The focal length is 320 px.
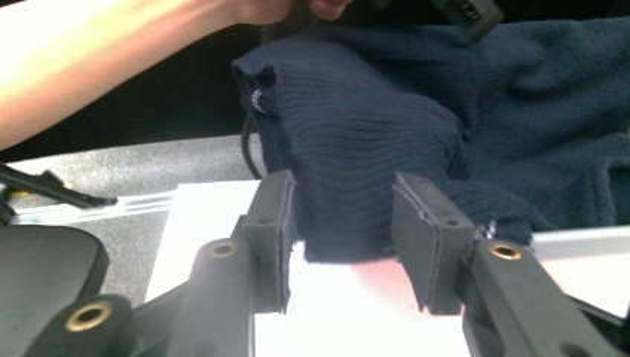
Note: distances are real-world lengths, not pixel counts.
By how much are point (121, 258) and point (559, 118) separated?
1170mm

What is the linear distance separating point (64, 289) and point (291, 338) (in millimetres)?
136

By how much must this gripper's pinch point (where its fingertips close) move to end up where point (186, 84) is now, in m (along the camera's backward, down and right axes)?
(-1.005, -0.331, -0.453)

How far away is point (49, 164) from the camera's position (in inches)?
53.78

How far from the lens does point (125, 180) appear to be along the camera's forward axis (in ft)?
4.24

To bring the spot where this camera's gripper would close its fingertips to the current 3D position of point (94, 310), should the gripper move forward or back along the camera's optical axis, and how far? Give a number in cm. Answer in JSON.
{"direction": "back", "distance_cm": 5.5}

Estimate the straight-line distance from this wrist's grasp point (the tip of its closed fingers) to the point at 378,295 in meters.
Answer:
0.12

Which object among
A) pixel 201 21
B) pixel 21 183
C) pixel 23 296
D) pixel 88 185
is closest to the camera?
pixel 23 296

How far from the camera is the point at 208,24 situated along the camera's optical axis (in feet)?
0.77

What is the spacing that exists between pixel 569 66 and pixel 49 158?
1.78 m

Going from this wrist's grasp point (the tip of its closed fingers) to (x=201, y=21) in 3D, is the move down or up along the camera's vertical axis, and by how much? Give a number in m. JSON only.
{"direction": "up", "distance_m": 0.119}

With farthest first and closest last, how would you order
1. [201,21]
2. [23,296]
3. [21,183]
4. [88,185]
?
[88,185] → [21,183] → [201,21] → [23,296]

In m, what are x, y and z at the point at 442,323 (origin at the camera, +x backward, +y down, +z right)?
(-0.194, 0.088, 0.077)

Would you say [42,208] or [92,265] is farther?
[42,208]

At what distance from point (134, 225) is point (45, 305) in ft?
3.50

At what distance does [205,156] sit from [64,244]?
1.23 meters

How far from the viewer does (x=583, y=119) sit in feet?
0.82

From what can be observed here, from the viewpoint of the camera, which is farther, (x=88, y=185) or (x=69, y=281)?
(x=88, y=185)

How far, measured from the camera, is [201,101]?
1.18m

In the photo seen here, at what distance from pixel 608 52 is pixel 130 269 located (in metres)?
1.17

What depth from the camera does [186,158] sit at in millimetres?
1381

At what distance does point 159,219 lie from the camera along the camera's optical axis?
1144mm

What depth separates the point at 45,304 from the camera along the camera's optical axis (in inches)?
7.03

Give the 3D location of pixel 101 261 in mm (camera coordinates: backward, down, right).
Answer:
(-212, 55, -141)

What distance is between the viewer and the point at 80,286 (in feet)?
0.62

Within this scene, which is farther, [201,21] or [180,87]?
[180,87]

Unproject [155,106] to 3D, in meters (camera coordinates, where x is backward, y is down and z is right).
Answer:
(-1.165, -0.258, -0.577)
